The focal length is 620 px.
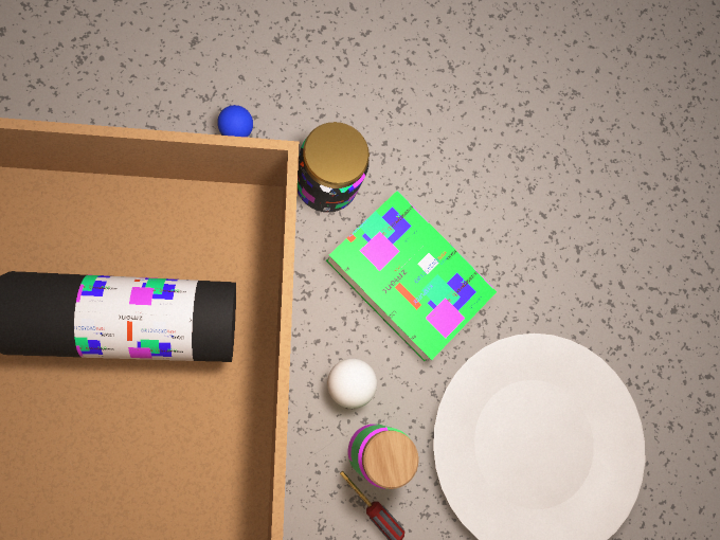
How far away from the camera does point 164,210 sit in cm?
73.1

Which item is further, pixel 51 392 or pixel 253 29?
pixel 253 29

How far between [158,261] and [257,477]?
0.899 feet

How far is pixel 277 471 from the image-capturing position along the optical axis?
584 mm

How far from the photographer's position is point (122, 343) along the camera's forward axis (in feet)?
2.039

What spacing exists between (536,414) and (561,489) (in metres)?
0.093

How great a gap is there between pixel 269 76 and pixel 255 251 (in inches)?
9.02

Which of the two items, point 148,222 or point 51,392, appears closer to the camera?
point 51,392

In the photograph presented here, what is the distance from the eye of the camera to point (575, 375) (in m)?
0.767

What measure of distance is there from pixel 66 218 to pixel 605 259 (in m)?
0.671

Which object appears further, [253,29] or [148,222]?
[253,29]

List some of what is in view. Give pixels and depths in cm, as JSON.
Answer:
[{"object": "plate", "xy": [539, 448], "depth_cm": 74.9}, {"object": "screwdriver", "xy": [380, 516], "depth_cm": 68.8}, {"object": "book", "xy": [411, 276], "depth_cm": 73.4}, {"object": "jar", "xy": [383, 455], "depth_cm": 62.3}]

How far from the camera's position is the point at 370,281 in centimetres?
72.5

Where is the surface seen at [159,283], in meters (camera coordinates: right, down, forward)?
(-0.211, 0.014, 0.644)

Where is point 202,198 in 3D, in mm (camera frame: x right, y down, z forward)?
(-190, -86, 741)

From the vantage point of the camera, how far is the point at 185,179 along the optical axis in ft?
2.430

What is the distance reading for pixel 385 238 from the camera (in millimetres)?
738

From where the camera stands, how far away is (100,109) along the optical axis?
0.744 meters
